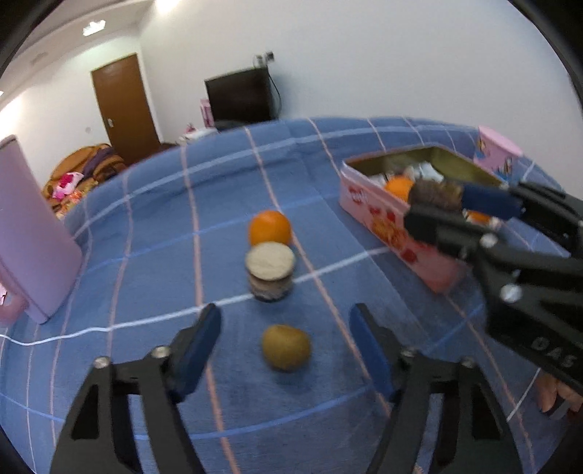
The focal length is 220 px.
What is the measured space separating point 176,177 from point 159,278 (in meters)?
0.13

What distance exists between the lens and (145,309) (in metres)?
0.15

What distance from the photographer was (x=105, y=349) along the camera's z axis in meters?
0.13

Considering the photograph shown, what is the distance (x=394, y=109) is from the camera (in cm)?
88.6

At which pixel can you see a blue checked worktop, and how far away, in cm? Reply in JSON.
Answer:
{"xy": [146, 226], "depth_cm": 22.9}

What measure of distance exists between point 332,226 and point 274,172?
102 millimetres

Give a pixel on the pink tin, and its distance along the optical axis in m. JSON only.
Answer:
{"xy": [383, 219], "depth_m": 0.175}

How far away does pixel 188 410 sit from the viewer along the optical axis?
0.328 feet

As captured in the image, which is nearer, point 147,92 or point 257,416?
point 257,416

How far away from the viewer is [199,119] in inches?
84.80

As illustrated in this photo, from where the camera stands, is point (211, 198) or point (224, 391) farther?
point (211, 198)

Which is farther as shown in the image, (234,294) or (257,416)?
(234,294)

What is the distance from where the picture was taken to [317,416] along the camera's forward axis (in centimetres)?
9.7

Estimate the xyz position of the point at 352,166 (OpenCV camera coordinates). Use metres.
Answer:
(0.070, -0.086, 0.214)

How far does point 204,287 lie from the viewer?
0.17 m

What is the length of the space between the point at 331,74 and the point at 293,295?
1.36 meters

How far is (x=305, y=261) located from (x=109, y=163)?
3154mm

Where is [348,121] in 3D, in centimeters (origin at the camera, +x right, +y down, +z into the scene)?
(9.3, -18.7, 27.9)

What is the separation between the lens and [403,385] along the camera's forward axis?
5.4cm
